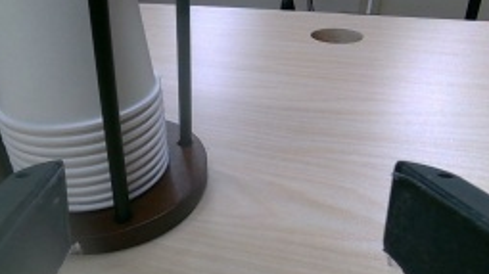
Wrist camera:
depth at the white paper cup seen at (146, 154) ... 187 mm
